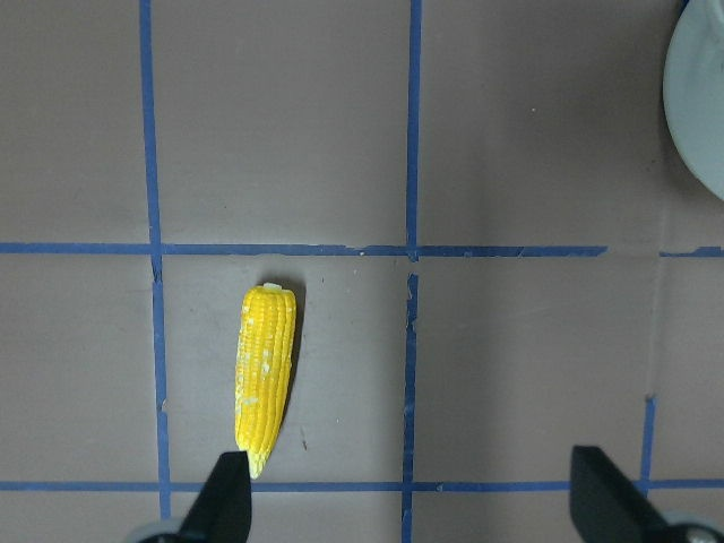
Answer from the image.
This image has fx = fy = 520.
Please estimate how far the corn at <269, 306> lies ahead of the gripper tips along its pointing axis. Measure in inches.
~11.5 inches
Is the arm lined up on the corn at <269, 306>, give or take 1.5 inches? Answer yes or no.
no
